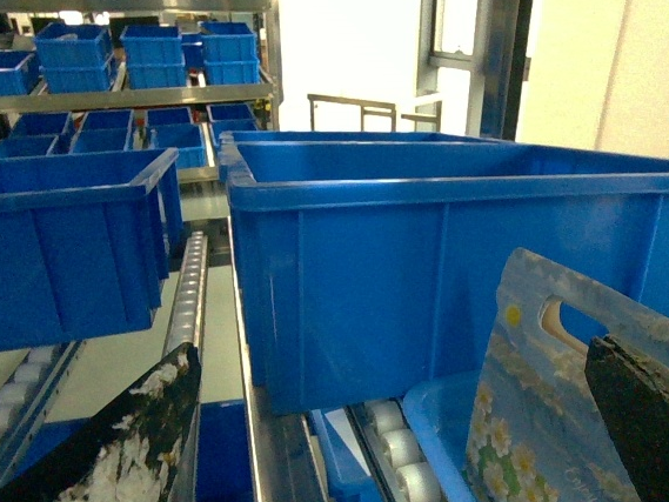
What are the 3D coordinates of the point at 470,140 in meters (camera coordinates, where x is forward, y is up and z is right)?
(0.761, 0.181, 0.223)

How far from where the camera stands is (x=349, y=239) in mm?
313

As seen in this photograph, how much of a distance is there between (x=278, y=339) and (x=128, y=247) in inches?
10.82

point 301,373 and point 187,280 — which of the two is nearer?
point 301,373

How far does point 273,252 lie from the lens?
30.4cm

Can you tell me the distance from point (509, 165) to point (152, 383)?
0.711 metres

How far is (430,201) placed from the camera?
1.023ft

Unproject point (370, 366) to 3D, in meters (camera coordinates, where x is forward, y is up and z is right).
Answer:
(0.353, -0.086, 0.028)

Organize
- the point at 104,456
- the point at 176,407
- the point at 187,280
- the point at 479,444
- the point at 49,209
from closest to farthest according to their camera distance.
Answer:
the point at 104,456, the point at 176,407, the point at 479,444, the point at 49,209, the point at 187,280

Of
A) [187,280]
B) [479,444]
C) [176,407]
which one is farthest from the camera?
[187,280]

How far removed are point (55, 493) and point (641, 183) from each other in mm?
417

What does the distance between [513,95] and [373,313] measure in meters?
0.635

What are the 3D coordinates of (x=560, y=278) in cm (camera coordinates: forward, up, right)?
(23.2, -1.4, 11.4)

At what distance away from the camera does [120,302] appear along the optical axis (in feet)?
1.765

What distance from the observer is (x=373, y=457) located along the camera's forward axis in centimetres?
35.9

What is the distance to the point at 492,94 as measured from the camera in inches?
32.75

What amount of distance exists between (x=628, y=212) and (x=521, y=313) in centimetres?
19.4

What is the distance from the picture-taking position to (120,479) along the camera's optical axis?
0.239 feet

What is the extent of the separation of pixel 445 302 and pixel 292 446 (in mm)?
149

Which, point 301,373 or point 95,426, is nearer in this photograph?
point 95,426

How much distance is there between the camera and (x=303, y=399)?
1.137ft

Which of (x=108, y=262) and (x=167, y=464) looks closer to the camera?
(x=167, y=464)

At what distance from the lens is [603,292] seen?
20.6cm
